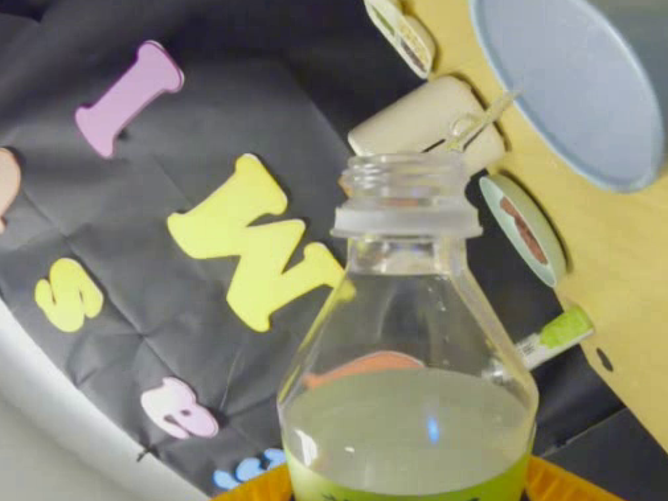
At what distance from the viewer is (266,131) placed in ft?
2.502

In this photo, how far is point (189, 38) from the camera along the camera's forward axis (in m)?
0.710

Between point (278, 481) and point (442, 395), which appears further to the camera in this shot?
point (278, 481)

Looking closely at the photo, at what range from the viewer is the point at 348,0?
630 mm

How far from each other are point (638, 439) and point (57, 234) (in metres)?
1.562

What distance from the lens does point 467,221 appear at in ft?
0.297

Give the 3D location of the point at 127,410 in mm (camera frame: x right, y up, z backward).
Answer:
(-658, -535, -1110)

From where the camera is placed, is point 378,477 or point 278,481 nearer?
point 378,477

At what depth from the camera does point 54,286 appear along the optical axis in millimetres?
997

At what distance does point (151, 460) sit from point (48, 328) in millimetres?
700

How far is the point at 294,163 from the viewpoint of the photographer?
0.778 m

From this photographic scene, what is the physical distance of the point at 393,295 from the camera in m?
0.090

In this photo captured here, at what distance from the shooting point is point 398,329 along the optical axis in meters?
0.086

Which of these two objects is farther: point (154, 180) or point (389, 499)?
point (154, 180)

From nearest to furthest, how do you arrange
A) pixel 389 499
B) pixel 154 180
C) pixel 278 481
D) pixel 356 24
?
1. pixel 389 499
2. pixel 278 481
3. pixel 356 24
4. pixel 154 180

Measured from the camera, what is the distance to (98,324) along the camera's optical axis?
3.328 feet

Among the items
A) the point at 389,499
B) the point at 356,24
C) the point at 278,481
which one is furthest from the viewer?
the point at 356,24

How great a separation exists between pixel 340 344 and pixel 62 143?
1090 millimetres

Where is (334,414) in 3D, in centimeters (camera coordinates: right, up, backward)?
(-0.1, -3.9, -8.2)

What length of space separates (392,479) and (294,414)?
0.090 ft

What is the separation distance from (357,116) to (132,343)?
0.836 metres

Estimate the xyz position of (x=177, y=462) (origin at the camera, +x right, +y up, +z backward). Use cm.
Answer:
(-55.9, -78.2, -118.9)

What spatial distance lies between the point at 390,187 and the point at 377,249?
0.63 inches
